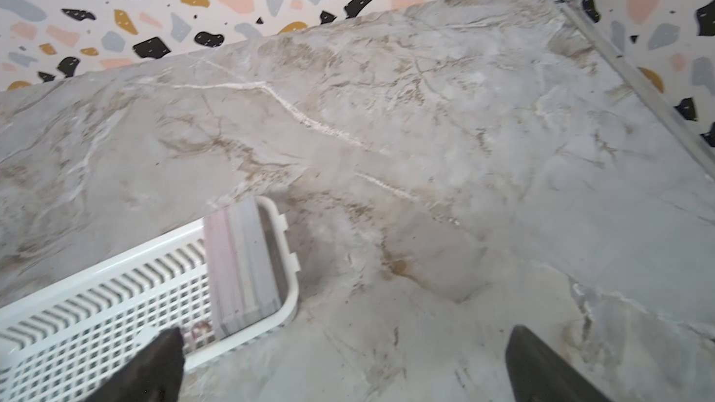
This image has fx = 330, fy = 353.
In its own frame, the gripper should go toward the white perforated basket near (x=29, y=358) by 10.7 in left and 7.0 in down.
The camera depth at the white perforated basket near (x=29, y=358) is 11.0 in.
